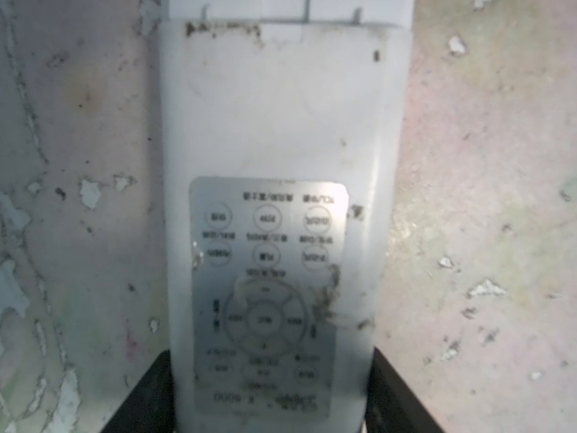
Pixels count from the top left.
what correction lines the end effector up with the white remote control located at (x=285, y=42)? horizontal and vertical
5 mm right and 83 mm up
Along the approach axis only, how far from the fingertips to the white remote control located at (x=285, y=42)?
7 mm
